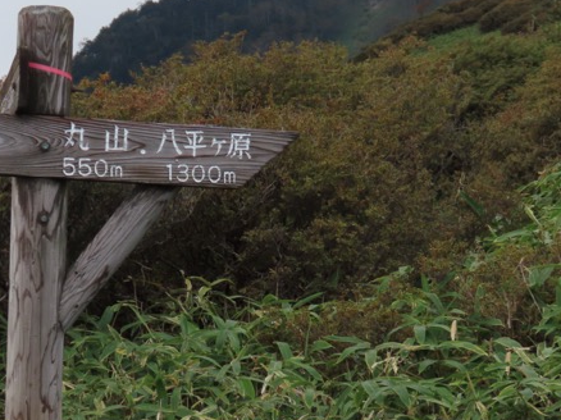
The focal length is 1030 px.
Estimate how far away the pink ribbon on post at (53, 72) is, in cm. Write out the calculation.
Endpoints: (27, 62), (72, 77)
Real size ≈ 22.1 cm
Size in the image = √((72 − 27)² + (77 − 62)²) = 47 px
Distance = focal length × real size ÷ size in the image = 1030 × 22.1 ÷ 47 = 484.3 cm
